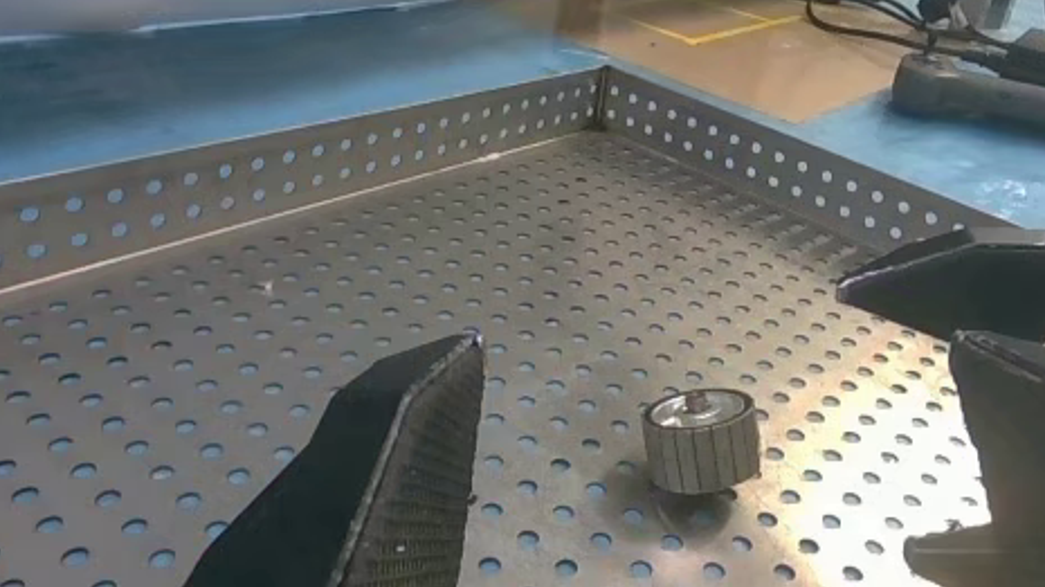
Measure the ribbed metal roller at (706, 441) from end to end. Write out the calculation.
Actual span ≈ 3.2 cm
Endpoints: (646, 441), (758, 441)
Apparent span = 758 − 646 = 112 px
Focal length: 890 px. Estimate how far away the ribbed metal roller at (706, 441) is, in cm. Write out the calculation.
Depth = focal length × actual span ÷ apparent span = 890 × 3.2 ÷ 112 = 25.4 cm
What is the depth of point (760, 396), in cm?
31.4
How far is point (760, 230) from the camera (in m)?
0.436
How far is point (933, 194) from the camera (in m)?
0.417
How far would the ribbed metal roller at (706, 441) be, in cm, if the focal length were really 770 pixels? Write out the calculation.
Depth = focal length × actual span ÷ apparent span = 770 × 3.2 ÷ 112 = 22.0 cm
